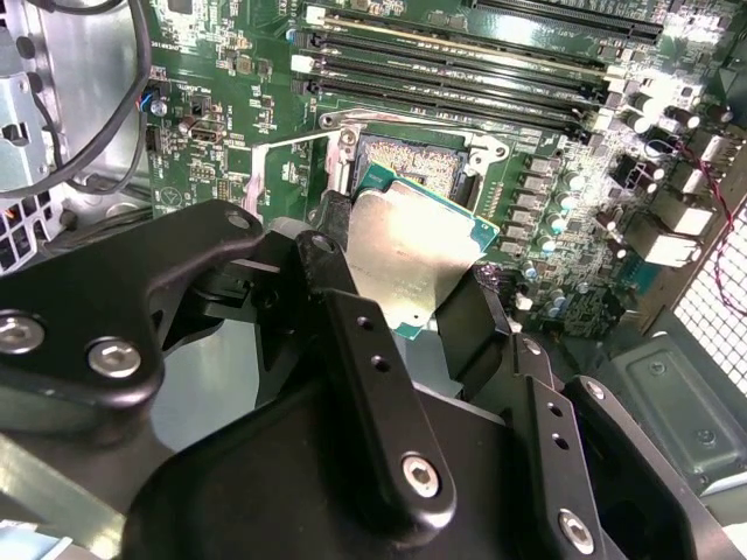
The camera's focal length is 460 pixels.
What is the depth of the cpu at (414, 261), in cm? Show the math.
Actual size ≈ 3.9 cm
Endpoints: (349, 225), (456, 284)
Apparent size = √((456 - 349)² + (284 - 225)²) = 122 px
Depth = focal length · actual size / apparent size = 460 · 3.9 / 122 = 14.7 cm
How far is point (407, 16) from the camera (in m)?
0.214
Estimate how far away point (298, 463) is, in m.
0.065
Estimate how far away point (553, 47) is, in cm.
21.9
